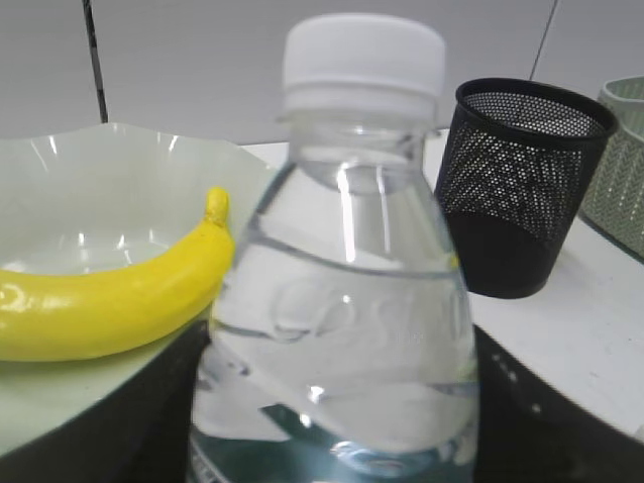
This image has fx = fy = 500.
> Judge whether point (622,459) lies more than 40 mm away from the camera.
yep
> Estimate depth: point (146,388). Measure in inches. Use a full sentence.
Seen from the camera, point (146,388) lies at a depth of 3.4 in.
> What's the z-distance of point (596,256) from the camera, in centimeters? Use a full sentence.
Seen from the camera, point (596,256) lies at a depth of 32.5 cm.
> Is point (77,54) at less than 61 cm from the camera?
yep
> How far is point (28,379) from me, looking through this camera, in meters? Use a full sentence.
The range from the camera to point (28,379) is 0.212 m.
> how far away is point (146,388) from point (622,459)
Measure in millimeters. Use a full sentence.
The segment joining point (622,459) and point (146,388) has a length of 73 mm.
